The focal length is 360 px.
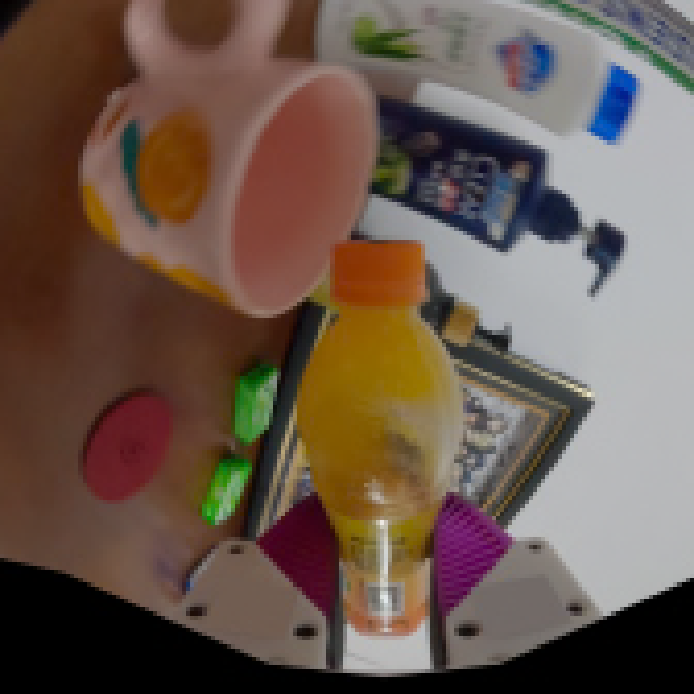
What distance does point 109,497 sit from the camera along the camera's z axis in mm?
199

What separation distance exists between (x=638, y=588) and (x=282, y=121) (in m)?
0.95

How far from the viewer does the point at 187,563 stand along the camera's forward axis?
364mm

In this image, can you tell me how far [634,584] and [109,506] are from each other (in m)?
0.90

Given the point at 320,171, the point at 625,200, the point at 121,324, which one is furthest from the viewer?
the point at 625,200

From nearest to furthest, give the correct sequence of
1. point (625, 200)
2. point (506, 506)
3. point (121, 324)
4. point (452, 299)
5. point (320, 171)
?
1. point (320, 171)
2. point (121, 324)
3. point (452, 299)
4. point (625, 200)
5. point (506, 506)

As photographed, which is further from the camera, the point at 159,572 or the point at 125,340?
the point at 159,572

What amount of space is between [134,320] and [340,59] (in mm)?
211

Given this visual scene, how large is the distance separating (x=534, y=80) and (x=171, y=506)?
43.7cm

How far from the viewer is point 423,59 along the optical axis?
161 millimetres

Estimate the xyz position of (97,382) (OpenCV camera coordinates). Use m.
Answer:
(-0.146, 0.019, 0.169)

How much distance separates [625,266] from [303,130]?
0.42m

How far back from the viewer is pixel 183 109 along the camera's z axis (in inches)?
3.02

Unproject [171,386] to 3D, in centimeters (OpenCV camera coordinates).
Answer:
(-13.1, 2.8, 24.3)

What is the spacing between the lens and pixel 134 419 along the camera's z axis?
0.21 m

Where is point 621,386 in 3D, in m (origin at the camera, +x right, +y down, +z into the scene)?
(0.365, 0.053, 0.379)

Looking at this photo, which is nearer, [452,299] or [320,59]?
[320,59]

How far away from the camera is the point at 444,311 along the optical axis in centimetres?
29.1

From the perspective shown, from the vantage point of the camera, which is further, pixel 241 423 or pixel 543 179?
pixel 241 423

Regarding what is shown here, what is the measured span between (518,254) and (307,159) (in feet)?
1.10

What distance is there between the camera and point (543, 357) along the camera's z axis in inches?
16.06

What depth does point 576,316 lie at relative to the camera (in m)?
0.38

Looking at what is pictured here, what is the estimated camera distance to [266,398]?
1.175 ft
